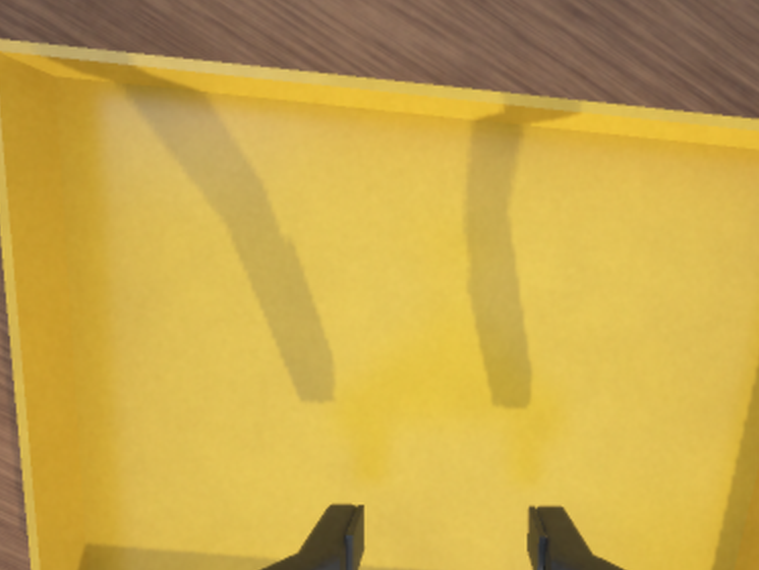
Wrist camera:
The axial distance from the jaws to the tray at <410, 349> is 0.020m.
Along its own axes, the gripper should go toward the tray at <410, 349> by 0.012m left and 0.055m up.
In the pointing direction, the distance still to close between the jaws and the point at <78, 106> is 0.017m.
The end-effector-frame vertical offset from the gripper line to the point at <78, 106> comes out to 0.132m up.
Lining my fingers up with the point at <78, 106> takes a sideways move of 0.114m left.
